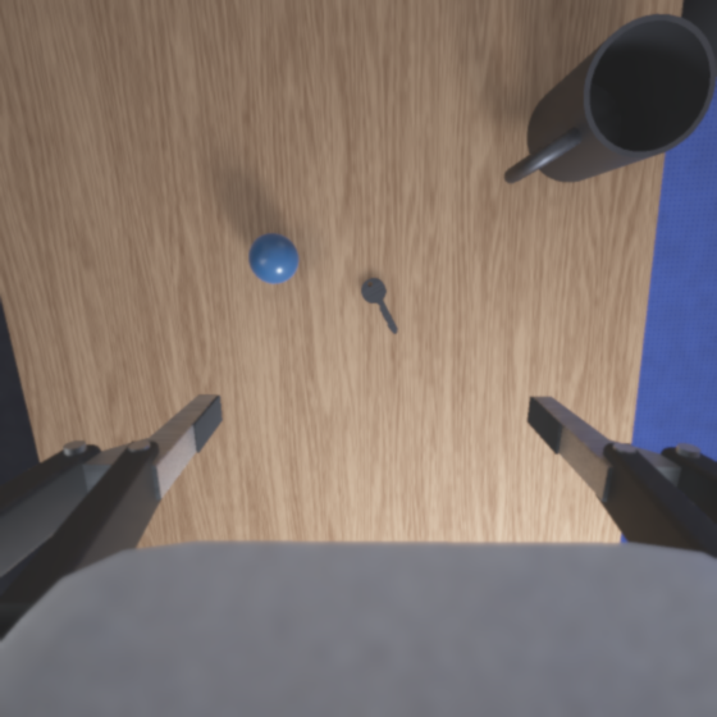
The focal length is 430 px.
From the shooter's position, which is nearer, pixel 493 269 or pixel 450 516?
pixel 493 269

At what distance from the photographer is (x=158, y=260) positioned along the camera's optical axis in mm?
345

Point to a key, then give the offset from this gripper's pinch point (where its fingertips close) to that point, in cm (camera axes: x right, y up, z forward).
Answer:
[378,297], offset (1.0, 6.5, 20.0)

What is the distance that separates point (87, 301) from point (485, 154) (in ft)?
1.096

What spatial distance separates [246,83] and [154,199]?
0.359 ft

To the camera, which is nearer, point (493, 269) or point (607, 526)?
point (493, 269)

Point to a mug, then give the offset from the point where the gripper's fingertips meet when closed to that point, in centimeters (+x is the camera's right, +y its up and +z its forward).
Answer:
(626, 101), offset (17.7, 19.1, 15.2)

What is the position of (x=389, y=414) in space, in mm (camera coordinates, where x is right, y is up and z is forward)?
(27, -48, 370)

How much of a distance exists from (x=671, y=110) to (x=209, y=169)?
0.307 metres

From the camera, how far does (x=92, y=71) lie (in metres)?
0.314

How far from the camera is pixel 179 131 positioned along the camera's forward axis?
32.2cm

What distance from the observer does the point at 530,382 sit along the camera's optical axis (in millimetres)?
359

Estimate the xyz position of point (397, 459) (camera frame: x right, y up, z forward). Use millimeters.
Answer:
(34, -88, 380)

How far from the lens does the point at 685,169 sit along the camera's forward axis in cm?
102.6

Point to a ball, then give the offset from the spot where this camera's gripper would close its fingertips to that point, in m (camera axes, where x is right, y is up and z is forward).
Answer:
(273, 257), offset (-0.066, 0.087, 0.163)

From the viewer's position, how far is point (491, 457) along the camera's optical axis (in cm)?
37.7

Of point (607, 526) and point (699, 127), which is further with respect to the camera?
point (699, 127)

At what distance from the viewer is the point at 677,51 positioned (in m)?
0.238

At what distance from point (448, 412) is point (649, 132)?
23.7cm

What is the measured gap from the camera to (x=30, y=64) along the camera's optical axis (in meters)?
0.315
